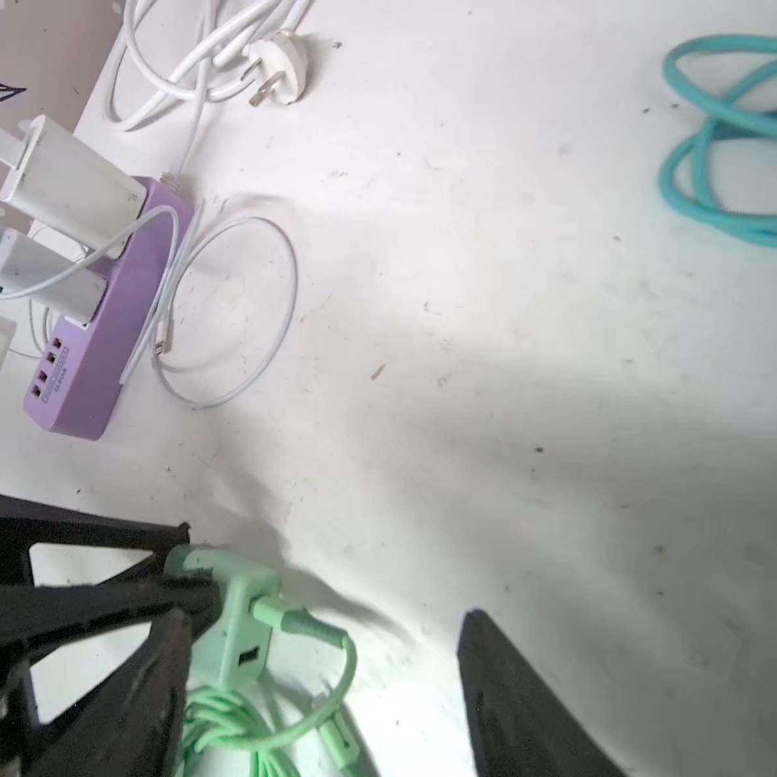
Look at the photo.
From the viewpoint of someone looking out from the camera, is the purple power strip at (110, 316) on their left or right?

left

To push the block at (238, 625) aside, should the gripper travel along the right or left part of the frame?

left

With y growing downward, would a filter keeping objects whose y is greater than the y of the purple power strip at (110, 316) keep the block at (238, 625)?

yes

